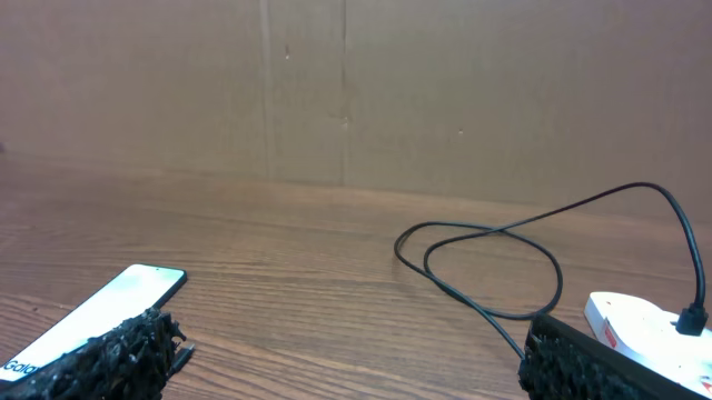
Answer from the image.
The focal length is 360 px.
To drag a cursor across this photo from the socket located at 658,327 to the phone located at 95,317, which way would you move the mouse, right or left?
left
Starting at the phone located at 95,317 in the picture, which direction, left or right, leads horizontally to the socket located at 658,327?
right
